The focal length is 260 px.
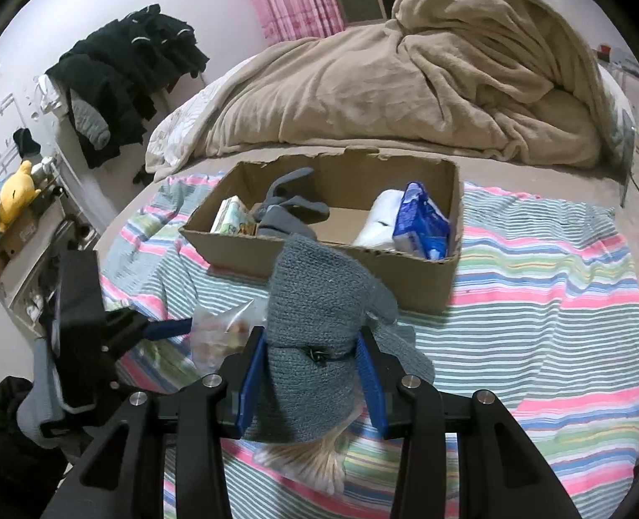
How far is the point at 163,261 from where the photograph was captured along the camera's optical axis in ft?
0.90

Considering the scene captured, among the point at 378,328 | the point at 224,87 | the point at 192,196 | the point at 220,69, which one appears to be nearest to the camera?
the point at 378,328

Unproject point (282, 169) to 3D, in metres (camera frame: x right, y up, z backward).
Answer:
(-0.042, 0.105, -0.284)

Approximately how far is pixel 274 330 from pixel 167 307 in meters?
0.21

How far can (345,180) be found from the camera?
262mm

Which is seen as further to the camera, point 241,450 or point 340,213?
point 340,213

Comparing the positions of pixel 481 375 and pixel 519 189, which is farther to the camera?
pixel 519 189

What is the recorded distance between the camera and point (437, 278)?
0.15 m

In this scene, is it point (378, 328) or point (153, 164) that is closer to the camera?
point (378, 328)

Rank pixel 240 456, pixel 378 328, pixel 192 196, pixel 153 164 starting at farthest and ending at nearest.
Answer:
pixel 153 164
pixel 192 196
pixel 240 456
pixel 378 328

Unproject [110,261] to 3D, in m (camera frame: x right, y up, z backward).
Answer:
(-0.371, -0.001, -0.348)

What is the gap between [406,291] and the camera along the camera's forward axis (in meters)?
0.17

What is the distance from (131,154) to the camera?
53.14 inches

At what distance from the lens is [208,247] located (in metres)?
0.24

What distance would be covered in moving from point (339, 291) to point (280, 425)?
7.0 centimetres

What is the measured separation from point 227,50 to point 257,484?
2.86m

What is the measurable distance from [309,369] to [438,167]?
7.91 inches

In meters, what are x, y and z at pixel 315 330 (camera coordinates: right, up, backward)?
(-0.001, -0.031, -0.109)

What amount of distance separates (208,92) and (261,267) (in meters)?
0.70

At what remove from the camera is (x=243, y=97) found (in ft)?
1.67

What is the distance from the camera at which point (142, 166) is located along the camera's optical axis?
1.48m

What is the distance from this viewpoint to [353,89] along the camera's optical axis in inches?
15.32

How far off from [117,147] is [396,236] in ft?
5.20
